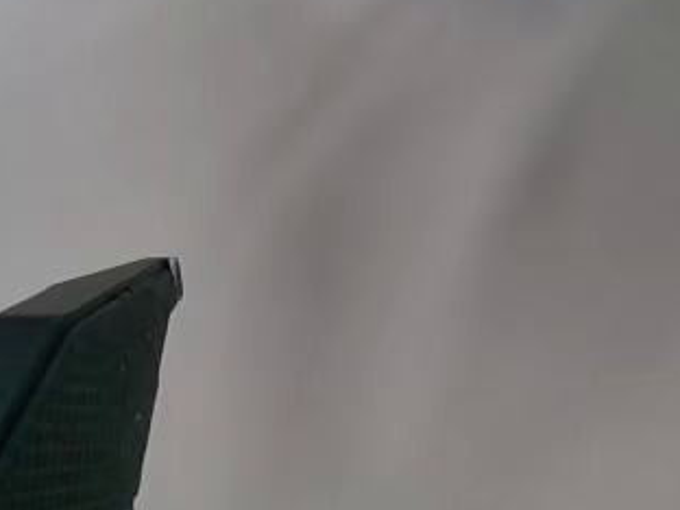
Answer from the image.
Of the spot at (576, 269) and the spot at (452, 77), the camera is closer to the spot at (576, 269).
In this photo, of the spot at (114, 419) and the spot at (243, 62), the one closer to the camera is the spot at (114, 419).
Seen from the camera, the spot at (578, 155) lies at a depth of 6.4 in.
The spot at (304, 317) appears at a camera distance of 6.0 in.
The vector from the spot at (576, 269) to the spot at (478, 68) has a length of 1.9 in.
